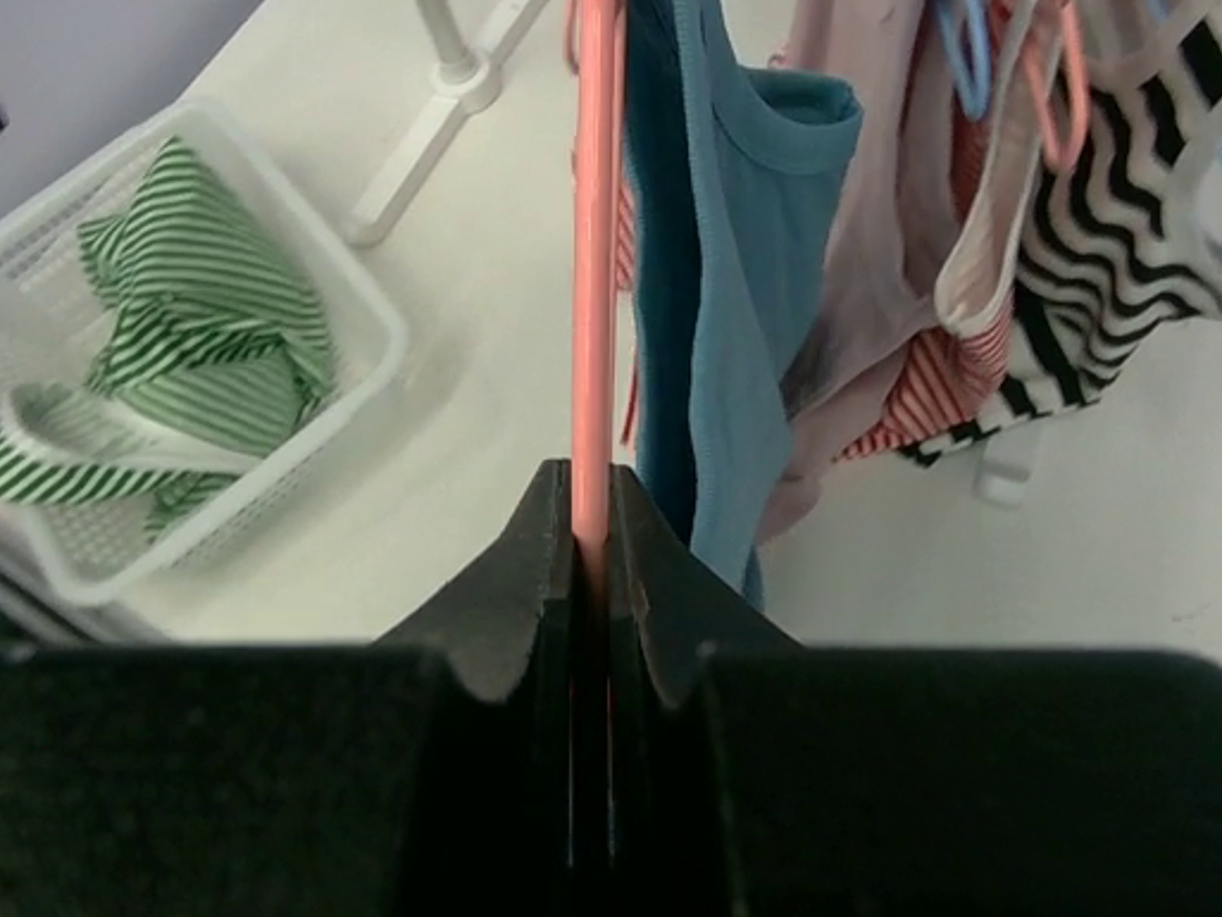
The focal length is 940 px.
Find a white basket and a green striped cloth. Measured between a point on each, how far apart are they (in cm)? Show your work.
White basket: at (15, 310), depth ≈ 74.0 cm
Green striped cloth: at (217, 356), depth ≈ 65.5 cm
Difference across the image ≈ 20.2 cm
Depth difference = 74.0 - 65.5 = 8.5 cm
Distance = √(difference across the image² + depth difference²) = √(20.2² + 8.5²) = 21.9 cm
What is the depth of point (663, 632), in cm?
7.9
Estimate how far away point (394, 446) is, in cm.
67.5
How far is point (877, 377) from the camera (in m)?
0.562
